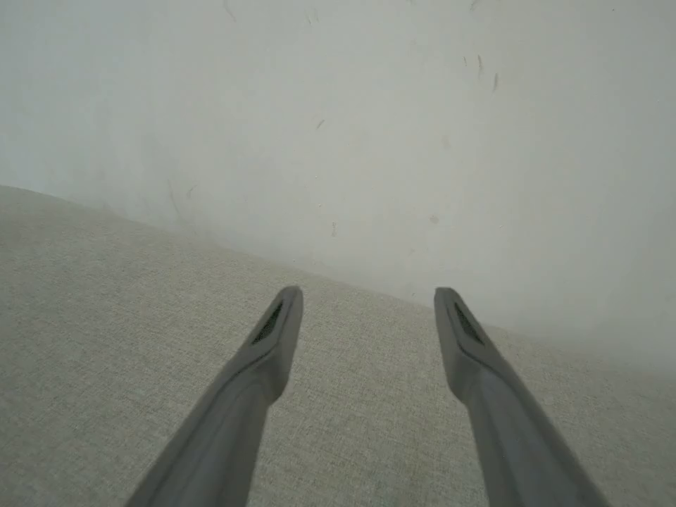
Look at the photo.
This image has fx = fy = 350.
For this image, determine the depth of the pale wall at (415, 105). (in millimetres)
350 millimetres

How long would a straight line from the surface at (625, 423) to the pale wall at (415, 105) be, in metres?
0.32 metres

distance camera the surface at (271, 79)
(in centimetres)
40 centimetres

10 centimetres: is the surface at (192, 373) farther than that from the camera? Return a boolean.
true

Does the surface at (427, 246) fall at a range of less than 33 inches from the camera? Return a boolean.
true

